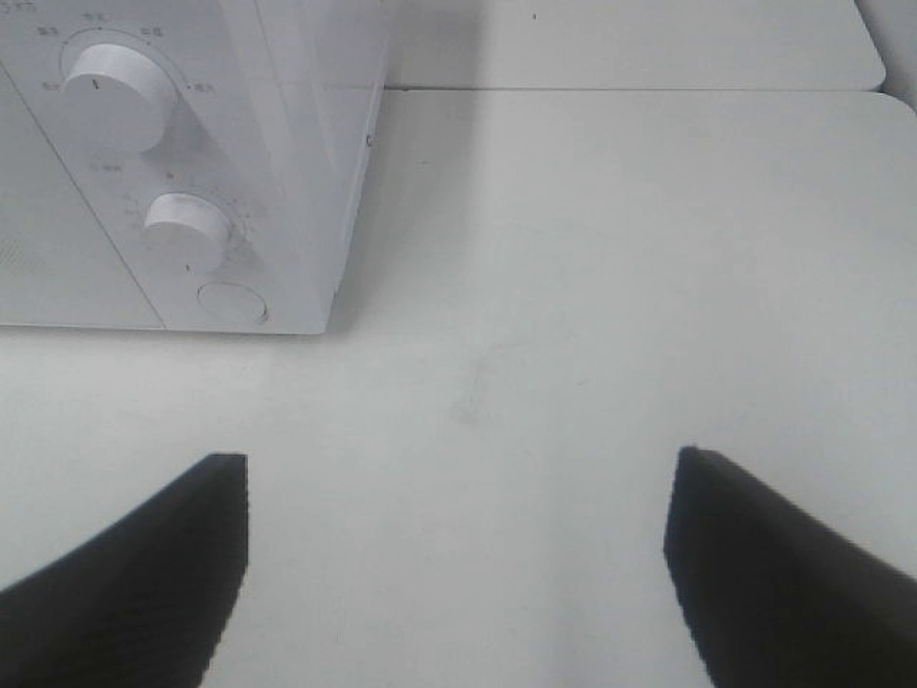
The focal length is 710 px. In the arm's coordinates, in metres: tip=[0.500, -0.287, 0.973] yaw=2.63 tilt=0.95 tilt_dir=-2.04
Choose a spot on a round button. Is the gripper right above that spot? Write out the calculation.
Round button: at (119, 93)
Spot straight below the gripper: (471, 679)
Error right in the image ≈ -0.123 m
Error up in the image ≈ 0.170 m
Image right, in the arm's axes = (cos(yaw), sin(yaw)) = (cos(2.63), sin(2.63)) = (-0.872, 0.490)
Image up, in the arm's axes = (-sin(yaw), cos(yaw)) = (-0.490, -0.872)
Move = error right · image right + error up · image up = -0.123 · (-0.872, 0.490) + 0.170 · (-0.490, -0.872) = (0.024, -0.209) m
New position = tip + move = (0.500, -0.287) + (0.024, -0.209) = (0.524, -0.496) m
Length of the move = √(0.024² + (-0.209)²) = 0.210 m
Lined up (within 0.02 m)? 0.210 ≥ 0.02, so no
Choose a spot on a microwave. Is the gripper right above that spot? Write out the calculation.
Microwave: at (186, 142)
Spot straight below the gripper: (471, 679)
Error right in the image ≈ -0.114 m
Error up in the image ≈ 0.185 m
Image right, in the arm's axes = (cos(yaw), sin(yaw)) = (cos(2.63), sin(2.63)) = (-0.872, 0.490)
Image up, in the arm's axes = (-sin(yaw), cos(yaw)) = (-0.490, -0.872)
Move = error right · image right + error up · image up = -0.114 · (-0.872, 0.490) + 0.185 · (-0.490, -0.872) = (0.009, -0.217) m
New position = tip + move = (0.500, -0.287) + (0.009, -0.217) = (0.509, -0.504) m
Length of the move = √(0.009² + (-0.217)²) = 0.217 m
Lined up (within 0.02 m)? 0.217 ≥ 0.02, so no
